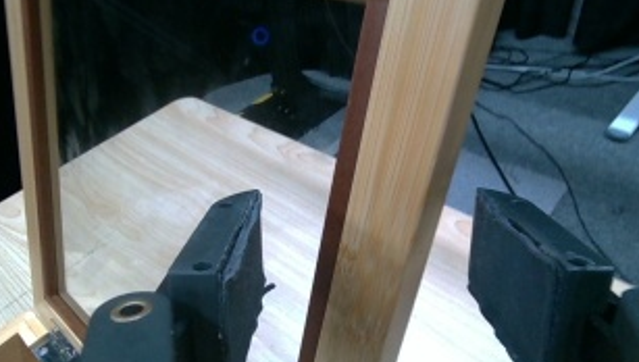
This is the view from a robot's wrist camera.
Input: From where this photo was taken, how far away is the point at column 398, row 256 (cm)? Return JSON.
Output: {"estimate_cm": 9.6}
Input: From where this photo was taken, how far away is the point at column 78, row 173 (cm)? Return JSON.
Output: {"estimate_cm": 22.3}
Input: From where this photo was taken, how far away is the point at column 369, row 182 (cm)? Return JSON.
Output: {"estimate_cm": 10.0}
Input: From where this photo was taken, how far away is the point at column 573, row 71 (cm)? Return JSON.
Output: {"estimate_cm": 170.0}
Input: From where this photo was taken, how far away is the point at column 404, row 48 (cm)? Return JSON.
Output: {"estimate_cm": 9.1}
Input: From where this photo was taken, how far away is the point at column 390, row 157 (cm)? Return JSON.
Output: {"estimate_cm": 9.1}
